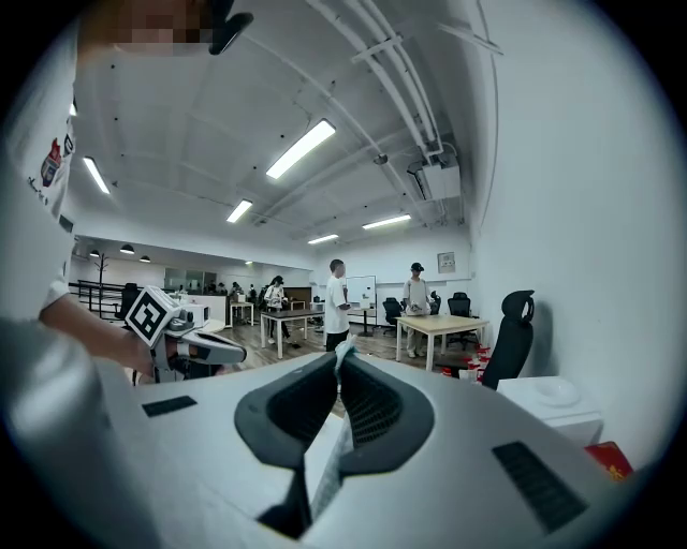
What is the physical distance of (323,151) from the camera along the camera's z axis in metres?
2.529

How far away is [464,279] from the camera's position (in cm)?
366.9

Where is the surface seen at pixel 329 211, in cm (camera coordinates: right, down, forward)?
(-32.9, -173.4, 447.2)

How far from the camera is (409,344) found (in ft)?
9.017

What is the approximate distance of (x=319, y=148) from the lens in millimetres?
2453

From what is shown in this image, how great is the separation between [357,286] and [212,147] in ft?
17.562

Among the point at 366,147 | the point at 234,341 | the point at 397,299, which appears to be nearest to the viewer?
the point at 366,147

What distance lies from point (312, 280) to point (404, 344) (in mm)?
4734

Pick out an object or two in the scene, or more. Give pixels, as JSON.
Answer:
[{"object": "pouch", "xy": [340, 354]}]

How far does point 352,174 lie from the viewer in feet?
9.722

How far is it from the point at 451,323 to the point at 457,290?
2415 millimetres

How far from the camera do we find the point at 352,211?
4424mm

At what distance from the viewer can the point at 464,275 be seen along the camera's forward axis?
3.665 metres

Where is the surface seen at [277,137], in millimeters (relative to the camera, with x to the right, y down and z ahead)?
(-1072, -2298, 2205)

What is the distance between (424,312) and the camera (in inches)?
106.95

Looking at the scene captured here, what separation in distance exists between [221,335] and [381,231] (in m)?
5.591

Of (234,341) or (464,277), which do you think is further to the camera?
(464,277)

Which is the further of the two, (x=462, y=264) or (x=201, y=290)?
(x=201, y=290)
